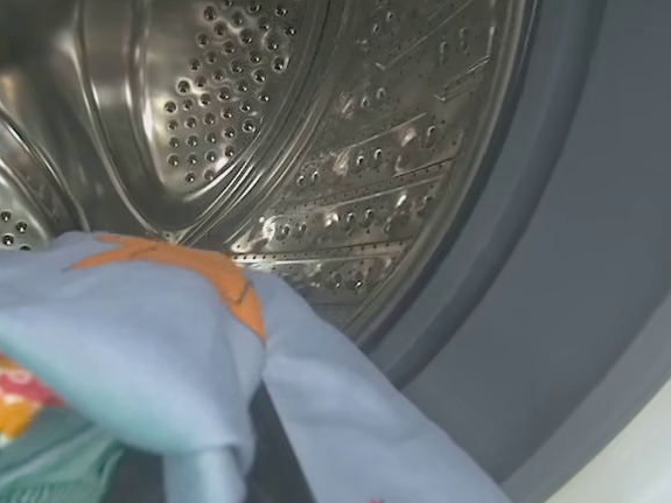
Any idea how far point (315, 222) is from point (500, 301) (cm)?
26.1 cm.
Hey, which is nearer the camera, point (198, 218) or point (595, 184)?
Point (595, 184).
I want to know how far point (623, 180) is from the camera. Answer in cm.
14.7 cm.
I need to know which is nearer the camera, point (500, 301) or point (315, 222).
Point (500, 301).
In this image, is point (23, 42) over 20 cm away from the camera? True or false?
True.
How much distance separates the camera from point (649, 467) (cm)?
19.3 cm.
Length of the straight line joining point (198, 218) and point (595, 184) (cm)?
37.6 cm.
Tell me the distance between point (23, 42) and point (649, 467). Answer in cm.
39.9 cm.
